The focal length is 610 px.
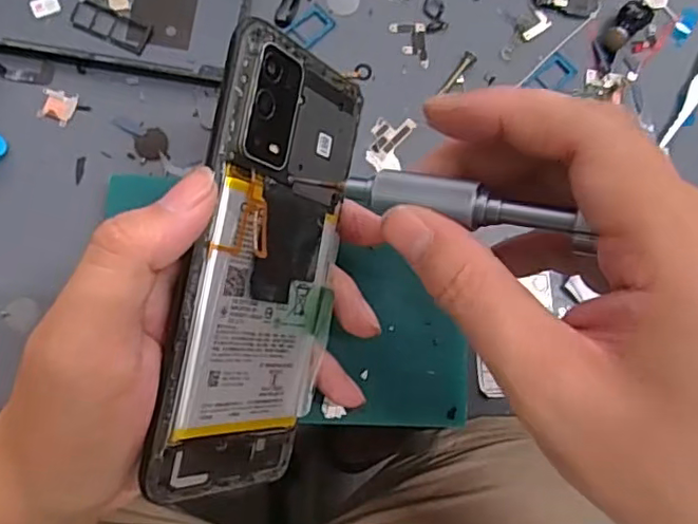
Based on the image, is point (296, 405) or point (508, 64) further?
point (508, 64)

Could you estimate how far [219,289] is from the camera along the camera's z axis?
204mm

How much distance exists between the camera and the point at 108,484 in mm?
189

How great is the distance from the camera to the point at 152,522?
1.663 feet

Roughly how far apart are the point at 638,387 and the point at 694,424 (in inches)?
0.64

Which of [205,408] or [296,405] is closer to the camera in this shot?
[205,408]

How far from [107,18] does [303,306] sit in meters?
0.178

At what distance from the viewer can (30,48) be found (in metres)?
0.292

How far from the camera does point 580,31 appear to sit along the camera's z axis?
0.333 meters

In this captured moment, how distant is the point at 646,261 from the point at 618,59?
22.2 centimetres

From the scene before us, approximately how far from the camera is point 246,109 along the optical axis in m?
0.202

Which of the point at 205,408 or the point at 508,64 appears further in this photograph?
the point at 508,64

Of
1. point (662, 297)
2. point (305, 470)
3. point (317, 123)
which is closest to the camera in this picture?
point (662, 297)

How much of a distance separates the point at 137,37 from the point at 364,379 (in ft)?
0.645

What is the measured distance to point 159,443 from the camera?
0.635ft

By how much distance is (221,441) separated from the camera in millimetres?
215

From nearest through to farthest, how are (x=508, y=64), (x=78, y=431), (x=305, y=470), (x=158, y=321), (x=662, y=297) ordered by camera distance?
(x=662, y=297) → (x=78, y=431) → (x=158, y=321) → (x=508, y=64) → (x=305, y=470)

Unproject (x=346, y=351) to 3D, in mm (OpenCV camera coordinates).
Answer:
(-1, 40, 275)

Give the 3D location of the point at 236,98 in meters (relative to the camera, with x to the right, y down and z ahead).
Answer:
(-0.037, -0.053, 0.200)

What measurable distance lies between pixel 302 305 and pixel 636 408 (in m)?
0.126

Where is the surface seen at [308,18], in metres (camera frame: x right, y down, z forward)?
(-0.021, -0.125, 0.316)

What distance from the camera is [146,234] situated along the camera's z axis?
17.9cm
